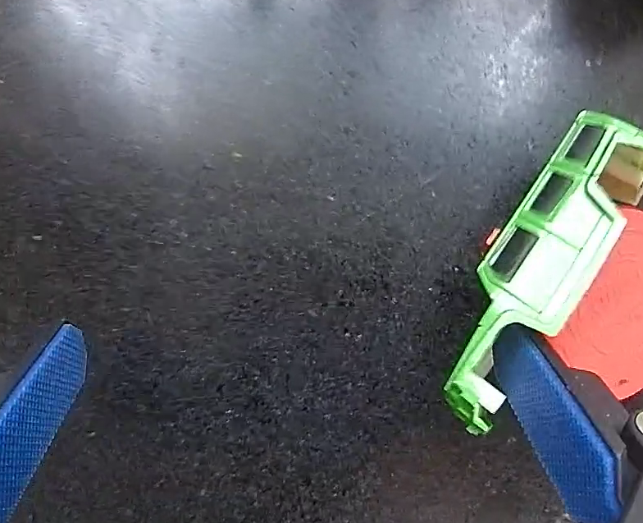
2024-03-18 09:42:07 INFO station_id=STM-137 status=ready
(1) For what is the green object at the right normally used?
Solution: Playing, as a toy vehicle.
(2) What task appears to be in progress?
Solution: The gripper appears to be positioned to pick up or move a toy on the dark surface.
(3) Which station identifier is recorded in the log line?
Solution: The recorded station identifier is STM-137.
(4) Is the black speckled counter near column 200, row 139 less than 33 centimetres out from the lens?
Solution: Yes.
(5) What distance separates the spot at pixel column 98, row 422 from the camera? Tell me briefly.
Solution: Looks like 14.1 centimetres.
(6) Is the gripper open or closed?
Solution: The gripper is open.
